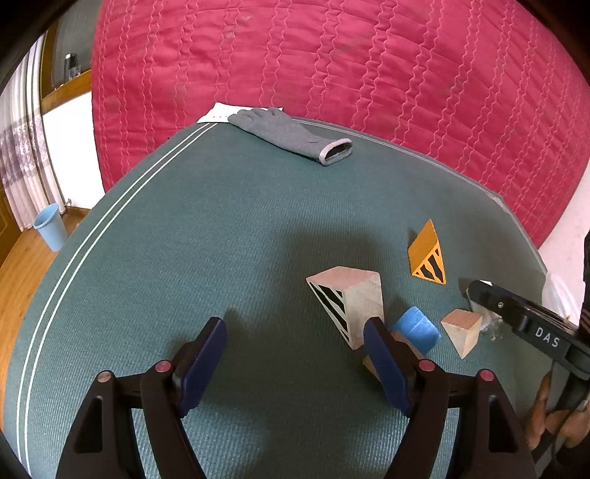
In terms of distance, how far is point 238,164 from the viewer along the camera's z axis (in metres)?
0.240

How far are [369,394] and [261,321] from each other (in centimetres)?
7.8

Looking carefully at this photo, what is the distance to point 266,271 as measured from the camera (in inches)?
6.05

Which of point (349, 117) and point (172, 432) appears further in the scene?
point (349, 117)

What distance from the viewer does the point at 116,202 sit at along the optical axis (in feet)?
0.560

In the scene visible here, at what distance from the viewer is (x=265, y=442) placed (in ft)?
0.282

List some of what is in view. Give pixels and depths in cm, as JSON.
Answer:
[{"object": "striped wooden wedge", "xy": [348, 300], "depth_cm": 12.1}]

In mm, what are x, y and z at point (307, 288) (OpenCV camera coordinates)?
(7, 20, 151)

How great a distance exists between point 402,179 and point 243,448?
1.157 feet

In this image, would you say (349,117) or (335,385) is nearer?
(335,385)

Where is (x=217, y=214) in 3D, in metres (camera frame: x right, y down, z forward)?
(-0.067, -0.038, 0.182)

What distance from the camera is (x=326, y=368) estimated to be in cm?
11.8

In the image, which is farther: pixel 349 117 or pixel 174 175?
pixel 349 117

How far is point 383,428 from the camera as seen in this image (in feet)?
0.316

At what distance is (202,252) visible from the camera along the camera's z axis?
15.4cm

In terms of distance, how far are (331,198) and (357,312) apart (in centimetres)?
13.7

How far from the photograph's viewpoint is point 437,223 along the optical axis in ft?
0.787

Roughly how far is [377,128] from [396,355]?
480 millimetres
